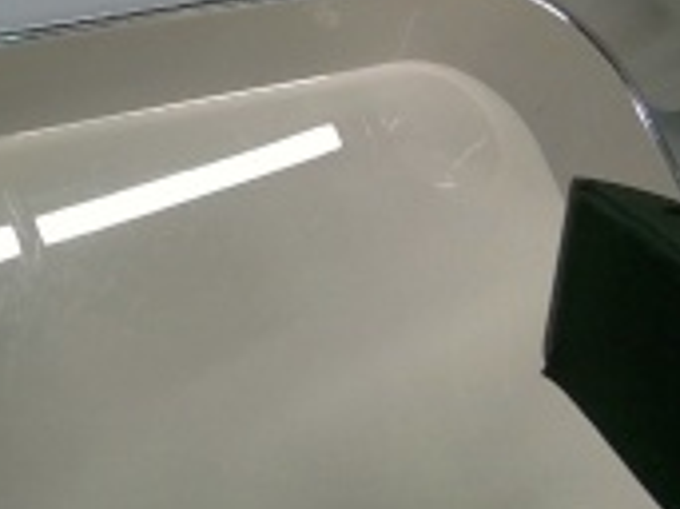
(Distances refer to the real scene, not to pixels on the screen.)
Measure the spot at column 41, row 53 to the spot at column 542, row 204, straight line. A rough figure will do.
9 cm

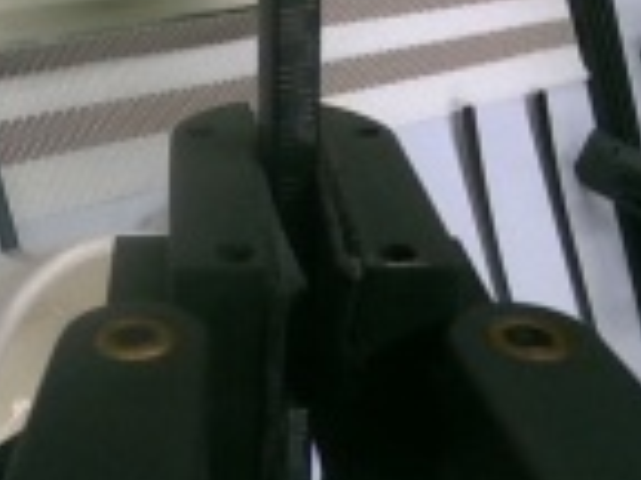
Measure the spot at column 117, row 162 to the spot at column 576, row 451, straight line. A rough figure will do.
21 cm

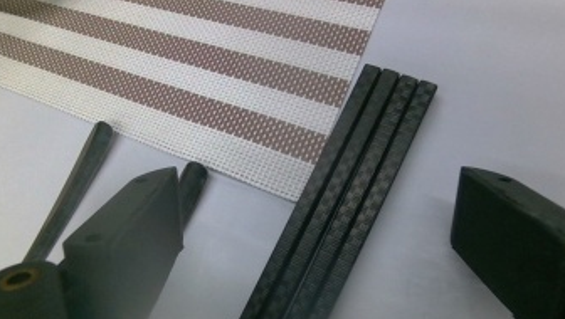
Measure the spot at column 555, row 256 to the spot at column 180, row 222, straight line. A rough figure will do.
8 cm

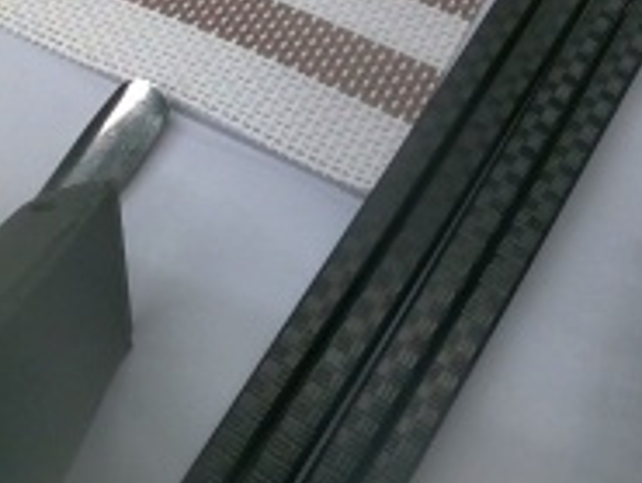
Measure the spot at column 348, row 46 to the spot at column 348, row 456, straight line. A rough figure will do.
6 cm

